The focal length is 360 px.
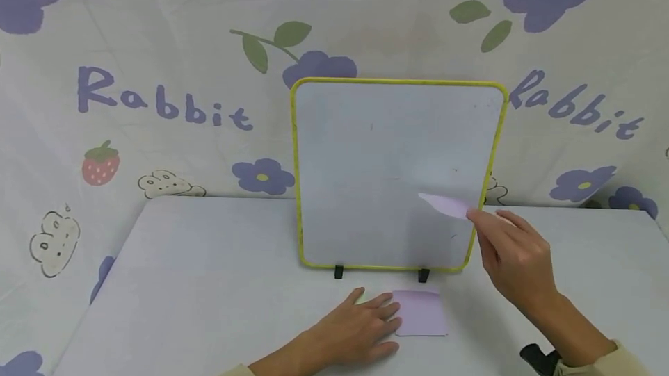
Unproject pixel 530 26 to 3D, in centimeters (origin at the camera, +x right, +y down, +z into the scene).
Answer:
(24.0, -22.0, 42.0)

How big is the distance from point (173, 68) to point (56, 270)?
0.355 m

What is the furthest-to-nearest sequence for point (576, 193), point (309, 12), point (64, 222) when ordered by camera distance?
point (576, 193)
point (64, 222)
point (309, 12)

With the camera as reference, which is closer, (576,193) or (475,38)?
(475,38)

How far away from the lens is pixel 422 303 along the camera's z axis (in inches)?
23.34

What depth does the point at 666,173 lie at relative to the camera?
0.651 m

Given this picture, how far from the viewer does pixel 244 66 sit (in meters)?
0.494

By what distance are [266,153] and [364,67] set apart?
0.261m

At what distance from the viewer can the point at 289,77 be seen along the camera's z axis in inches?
19.77

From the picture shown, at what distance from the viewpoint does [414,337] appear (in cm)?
56.7

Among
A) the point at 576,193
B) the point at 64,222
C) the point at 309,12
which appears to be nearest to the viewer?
the point at 309,12

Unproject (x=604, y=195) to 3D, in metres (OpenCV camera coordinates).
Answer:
(0.601, 0.018, 0.780)

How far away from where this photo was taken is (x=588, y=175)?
0.647m

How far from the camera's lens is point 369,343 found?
496 mm

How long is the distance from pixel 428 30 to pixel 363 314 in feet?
1.390

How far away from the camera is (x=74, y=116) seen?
54.2 cm

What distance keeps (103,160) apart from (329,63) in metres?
0.434

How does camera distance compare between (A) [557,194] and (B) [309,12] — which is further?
(A) [557,194]

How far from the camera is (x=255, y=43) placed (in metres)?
0.461

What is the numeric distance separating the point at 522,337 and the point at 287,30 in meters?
0.577

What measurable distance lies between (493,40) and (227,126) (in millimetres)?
418

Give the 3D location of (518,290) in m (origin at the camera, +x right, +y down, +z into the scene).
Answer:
(0.206, 0.127, 0.402)
